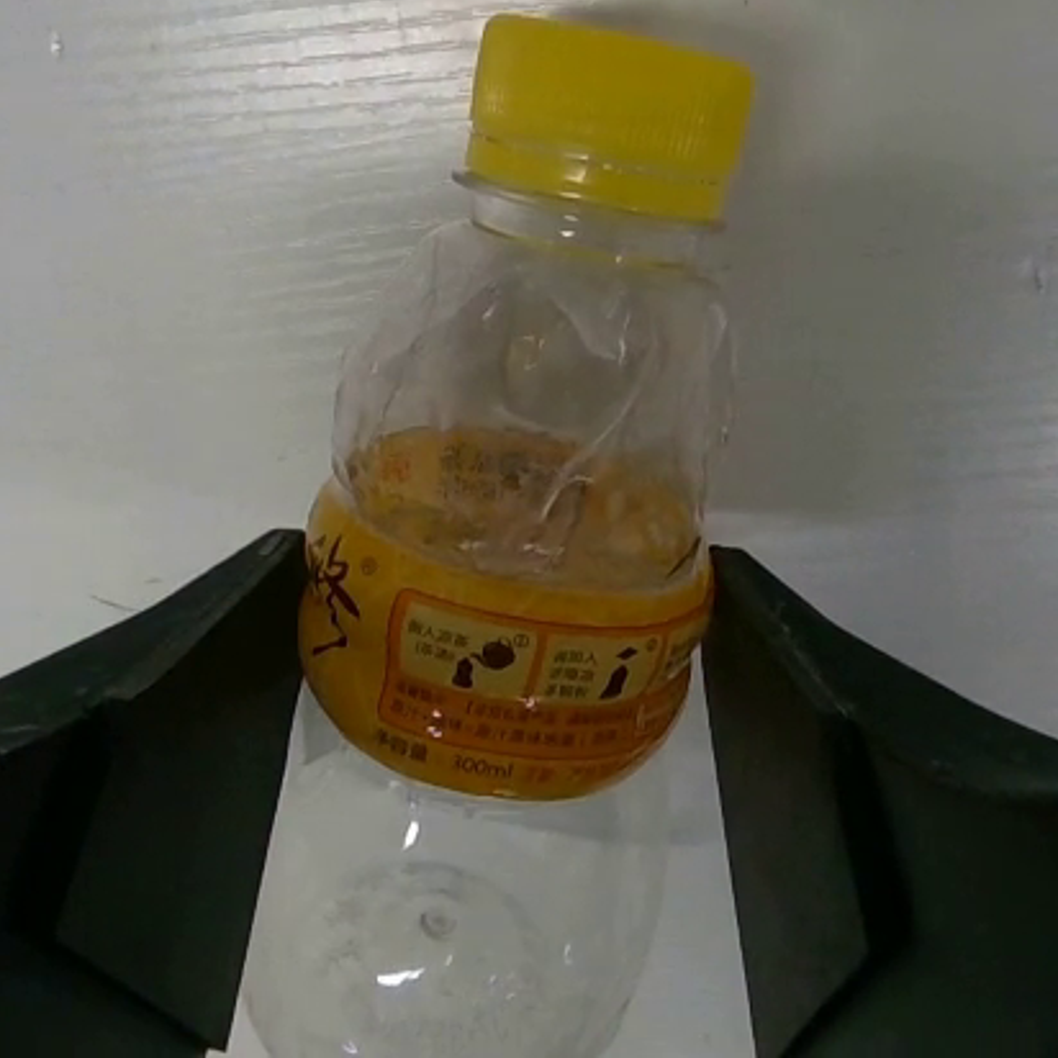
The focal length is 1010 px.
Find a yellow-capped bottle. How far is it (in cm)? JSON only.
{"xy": [507, 607], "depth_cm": 11.4}
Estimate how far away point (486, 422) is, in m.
0.12
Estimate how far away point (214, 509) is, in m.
0.18
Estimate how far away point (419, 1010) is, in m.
0.14
